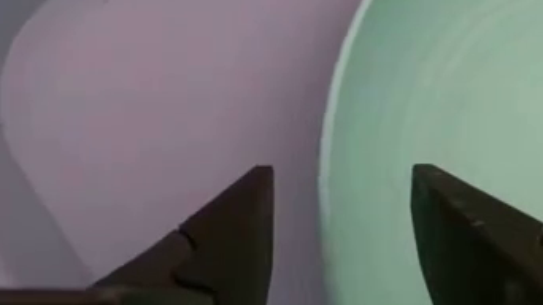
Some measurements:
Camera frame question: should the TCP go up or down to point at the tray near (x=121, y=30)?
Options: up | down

up

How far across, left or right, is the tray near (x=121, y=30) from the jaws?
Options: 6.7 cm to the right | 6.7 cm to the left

6.7 cm to the left

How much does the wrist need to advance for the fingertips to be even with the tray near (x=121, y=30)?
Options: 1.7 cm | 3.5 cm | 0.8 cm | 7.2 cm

7.2 cm

